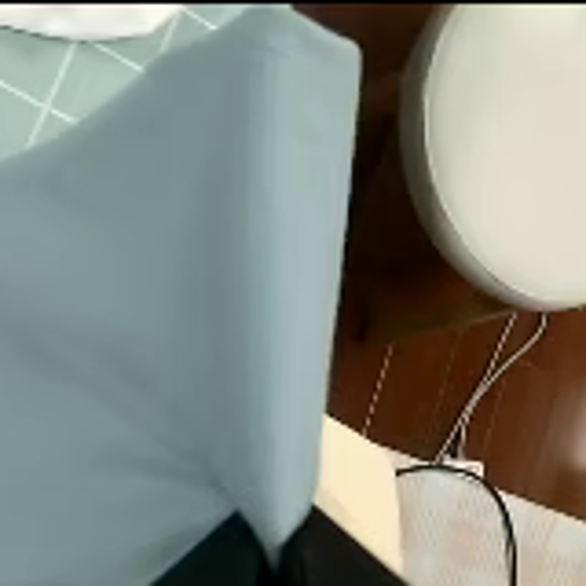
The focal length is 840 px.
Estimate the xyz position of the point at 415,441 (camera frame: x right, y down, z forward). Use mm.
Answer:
(180, 217, 1223)

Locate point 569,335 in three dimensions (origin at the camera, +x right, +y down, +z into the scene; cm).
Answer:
(43.9, 6.8, 134.7)

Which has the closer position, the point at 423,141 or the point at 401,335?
the point at 423,141

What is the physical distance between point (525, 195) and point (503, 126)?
6.3 centimetres

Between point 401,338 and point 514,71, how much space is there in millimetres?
553

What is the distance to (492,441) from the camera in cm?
126.3

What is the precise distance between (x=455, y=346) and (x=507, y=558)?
0.585m

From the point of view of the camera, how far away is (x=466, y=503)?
700 mm

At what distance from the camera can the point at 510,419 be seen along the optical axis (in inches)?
50.47

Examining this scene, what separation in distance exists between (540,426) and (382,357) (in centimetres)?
28.4

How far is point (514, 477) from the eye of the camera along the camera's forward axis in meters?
1.274

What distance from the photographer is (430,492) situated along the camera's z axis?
2.245 ft

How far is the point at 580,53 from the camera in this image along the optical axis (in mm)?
801

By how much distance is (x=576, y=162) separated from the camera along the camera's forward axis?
0.783 meters

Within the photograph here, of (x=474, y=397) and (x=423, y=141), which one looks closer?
(x=423, y=141)

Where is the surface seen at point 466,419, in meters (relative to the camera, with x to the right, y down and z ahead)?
(0.258, 0.187, 1.242)

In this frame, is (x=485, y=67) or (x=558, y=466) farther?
(x=558, y=466)

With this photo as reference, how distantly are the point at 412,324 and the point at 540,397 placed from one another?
25.5 cm

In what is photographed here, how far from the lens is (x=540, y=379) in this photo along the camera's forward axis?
1.314 metres

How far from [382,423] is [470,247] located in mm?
528

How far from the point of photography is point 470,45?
0.741 meters
